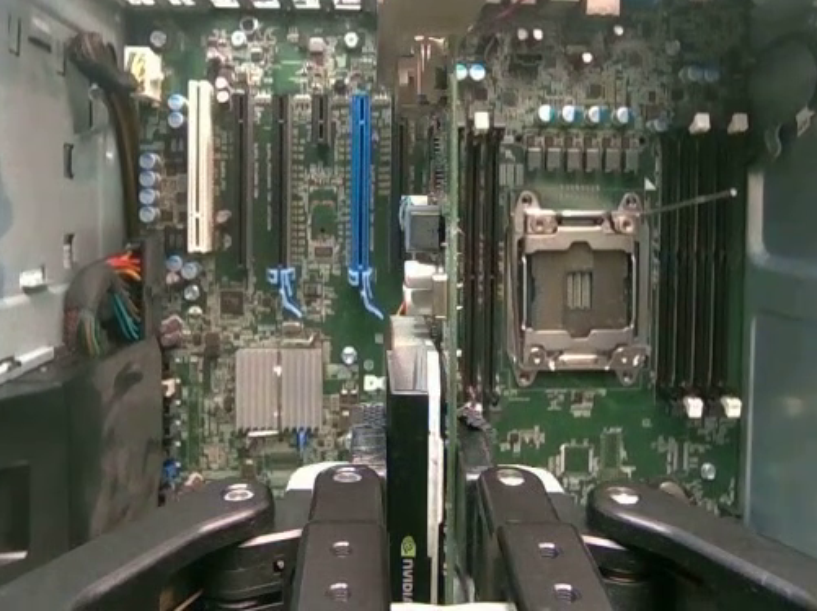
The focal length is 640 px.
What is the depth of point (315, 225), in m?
0.34
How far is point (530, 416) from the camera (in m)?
0.34
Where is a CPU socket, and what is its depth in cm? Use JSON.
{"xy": [574, 268], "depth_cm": 33.8}
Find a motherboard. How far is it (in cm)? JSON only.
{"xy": [292, 171], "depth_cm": 33.5}
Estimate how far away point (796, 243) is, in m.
0.31
